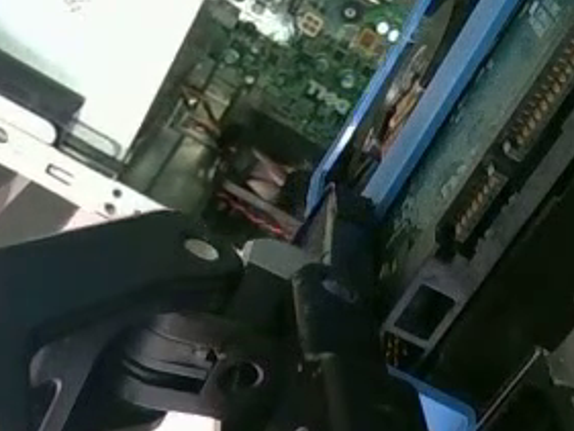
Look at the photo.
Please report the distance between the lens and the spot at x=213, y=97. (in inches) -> I'd estimate 17.8 inches.
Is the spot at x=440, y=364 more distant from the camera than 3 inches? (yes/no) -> yes
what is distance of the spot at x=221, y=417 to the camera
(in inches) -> 4.4 inches.
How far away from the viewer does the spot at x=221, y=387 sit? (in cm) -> About 11.1 centimeters.
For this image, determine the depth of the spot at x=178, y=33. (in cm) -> The camera is 32.2 centimeters from the spot at x=178, y=33.
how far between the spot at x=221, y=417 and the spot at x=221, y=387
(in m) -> Around 0.004 meters, point to point.
